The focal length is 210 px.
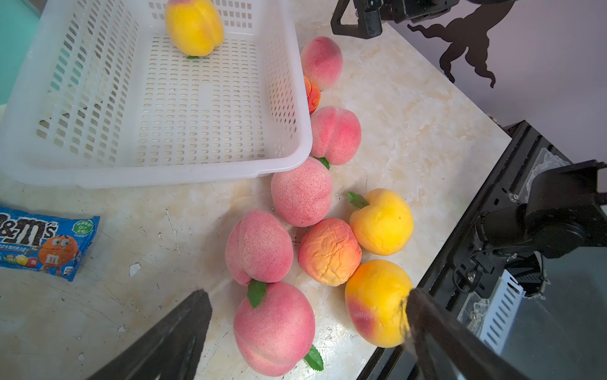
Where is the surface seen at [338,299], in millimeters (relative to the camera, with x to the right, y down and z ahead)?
(43, 144, 278)

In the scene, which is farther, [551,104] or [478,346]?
[551,104]

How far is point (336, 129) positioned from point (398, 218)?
0.13 metres

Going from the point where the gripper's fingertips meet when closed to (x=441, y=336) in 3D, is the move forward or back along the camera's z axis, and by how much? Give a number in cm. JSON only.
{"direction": "back", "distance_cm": 2.1}

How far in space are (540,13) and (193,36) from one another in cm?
63.1

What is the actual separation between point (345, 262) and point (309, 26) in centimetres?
45.9

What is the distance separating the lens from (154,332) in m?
0.07

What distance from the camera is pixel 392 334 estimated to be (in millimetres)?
214

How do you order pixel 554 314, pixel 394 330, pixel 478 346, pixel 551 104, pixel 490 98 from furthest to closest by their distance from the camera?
pixel 490 98
pixel 551 104
pixel 554 314
pixel 394 330
pixel 478 346

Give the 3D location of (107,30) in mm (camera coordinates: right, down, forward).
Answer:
(-264, -189, 281)

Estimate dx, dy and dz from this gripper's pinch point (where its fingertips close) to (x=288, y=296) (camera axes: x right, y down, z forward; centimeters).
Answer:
(-1.7, 5.5, 11.5)

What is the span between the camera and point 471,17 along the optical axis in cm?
47.4

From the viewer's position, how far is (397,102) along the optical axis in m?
0.44

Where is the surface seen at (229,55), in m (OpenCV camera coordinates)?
(-0.135, -0.211, 0.377)

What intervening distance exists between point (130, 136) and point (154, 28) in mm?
202

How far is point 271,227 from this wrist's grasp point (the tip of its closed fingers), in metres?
0.14

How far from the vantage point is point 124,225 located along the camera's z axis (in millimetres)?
256

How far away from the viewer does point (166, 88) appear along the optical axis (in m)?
0.33

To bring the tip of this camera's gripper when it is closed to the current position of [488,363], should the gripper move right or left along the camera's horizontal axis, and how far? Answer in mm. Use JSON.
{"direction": "right", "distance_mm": 50}

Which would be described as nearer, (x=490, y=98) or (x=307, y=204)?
(x=307, y=204)

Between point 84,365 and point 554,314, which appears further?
point 554,314

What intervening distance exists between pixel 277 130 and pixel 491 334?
407 millimetres

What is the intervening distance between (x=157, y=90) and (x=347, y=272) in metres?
0.36

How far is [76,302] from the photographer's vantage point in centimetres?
22.2

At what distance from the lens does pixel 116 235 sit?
9.85 inches

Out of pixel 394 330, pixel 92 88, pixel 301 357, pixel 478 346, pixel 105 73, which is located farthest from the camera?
pixel 105 73

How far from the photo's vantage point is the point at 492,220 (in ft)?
1.07
